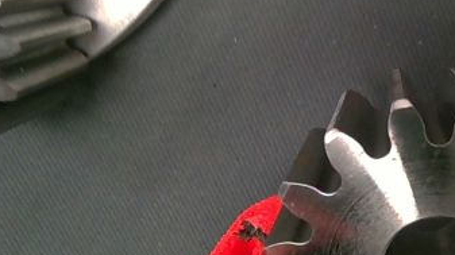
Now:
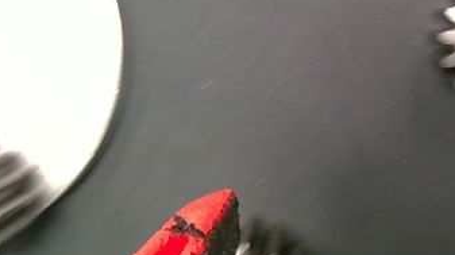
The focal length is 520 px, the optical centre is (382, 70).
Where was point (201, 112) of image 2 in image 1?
out of view
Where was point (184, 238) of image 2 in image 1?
on the gripper
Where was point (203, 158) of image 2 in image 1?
out of view
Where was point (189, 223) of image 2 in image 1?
on the gripper
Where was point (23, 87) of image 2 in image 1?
out of view
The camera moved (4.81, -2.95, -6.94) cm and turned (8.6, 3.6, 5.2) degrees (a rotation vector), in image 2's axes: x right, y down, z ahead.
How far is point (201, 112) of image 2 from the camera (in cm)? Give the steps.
In image 1: out of view, so can't triangulate
Estimated depth ≈ 19.0 cm
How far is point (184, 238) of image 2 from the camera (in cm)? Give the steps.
In image 1: it moves with the camera, so can't triangulate
Estimated depth ≈ 8.1 cm
